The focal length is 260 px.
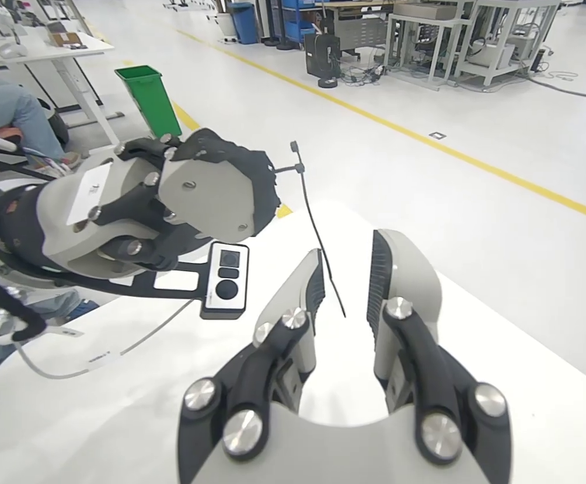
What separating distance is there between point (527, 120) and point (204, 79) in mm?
3745

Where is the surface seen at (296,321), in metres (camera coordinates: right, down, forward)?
(0.002, 0.026, 0.086)

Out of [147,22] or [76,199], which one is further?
[147,22]

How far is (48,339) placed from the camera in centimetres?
45.1

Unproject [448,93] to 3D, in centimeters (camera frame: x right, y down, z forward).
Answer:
(185.5, -176.9, 281.6)

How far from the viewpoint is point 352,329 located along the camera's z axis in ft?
1.259

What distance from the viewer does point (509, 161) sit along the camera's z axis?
69.47 inches

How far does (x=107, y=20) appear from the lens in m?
5.321

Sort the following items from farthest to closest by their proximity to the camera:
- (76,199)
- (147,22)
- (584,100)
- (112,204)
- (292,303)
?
(147,22) → (584,100) → (76,199) → (112,204) → (292,303)

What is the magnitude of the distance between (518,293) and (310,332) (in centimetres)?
145.7

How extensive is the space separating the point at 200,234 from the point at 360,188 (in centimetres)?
173.4

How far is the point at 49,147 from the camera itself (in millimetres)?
2019

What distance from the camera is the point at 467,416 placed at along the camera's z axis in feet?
0.181

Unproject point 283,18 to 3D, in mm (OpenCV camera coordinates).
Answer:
(-88, -3575, 4396)

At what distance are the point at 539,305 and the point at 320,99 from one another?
2878 millimetres

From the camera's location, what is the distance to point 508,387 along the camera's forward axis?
11.42 inches

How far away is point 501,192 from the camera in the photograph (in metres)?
1.544

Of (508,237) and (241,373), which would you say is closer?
(241,373)

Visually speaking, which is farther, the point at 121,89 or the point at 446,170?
the point at 121,89

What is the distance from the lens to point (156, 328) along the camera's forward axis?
435 millimetres

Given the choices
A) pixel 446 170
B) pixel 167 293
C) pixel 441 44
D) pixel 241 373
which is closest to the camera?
pixel 241 373

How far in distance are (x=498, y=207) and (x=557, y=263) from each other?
481mm

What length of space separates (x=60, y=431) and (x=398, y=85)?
391.9 centimetres
